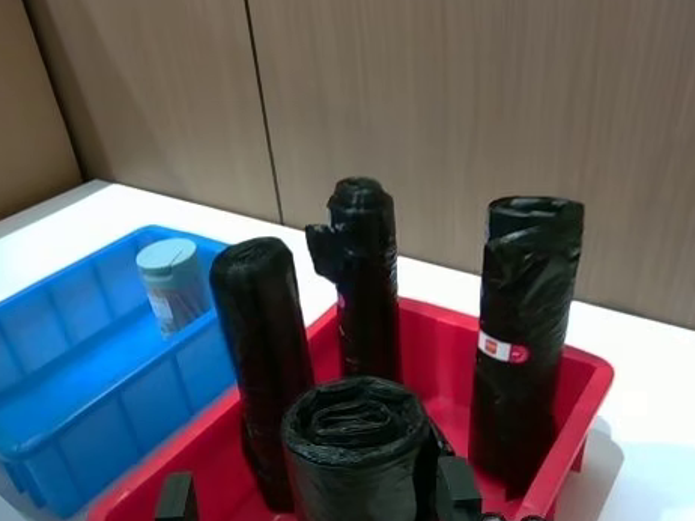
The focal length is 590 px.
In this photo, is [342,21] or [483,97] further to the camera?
[342,21]

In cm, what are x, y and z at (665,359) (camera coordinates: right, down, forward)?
(23.2, 7.3, 44.5)

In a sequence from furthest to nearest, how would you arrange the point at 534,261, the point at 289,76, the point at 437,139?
the point at 289,76, the point at 437,139, the point at 534,261

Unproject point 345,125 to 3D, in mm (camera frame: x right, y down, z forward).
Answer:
(-3, -128, 578)

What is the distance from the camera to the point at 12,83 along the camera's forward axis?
77.4 cm

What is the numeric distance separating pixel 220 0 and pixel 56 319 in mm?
348

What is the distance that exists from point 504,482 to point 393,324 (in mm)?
114

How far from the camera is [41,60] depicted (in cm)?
80.4

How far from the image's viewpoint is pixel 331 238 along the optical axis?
0.349 m

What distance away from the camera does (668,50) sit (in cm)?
40.1

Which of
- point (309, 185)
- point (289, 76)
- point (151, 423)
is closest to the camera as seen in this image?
point (151, 423)

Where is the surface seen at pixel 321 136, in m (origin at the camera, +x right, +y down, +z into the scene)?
(-0.027, -0.123, 0.601)

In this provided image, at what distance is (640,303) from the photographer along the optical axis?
489 millimetres

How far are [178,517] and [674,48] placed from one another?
0.410 meters

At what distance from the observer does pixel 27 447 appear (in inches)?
12.18

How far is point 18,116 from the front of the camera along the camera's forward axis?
79.0cm

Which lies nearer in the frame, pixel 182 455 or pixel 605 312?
pixel 182 455

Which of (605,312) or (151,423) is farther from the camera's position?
(605,312)

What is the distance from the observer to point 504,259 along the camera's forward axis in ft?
0.965

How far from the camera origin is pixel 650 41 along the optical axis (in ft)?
1.327

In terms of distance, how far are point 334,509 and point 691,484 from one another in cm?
27.1

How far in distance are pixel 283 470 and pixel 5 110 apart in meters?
0.696

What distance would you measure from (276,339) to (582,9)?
1.022 feet
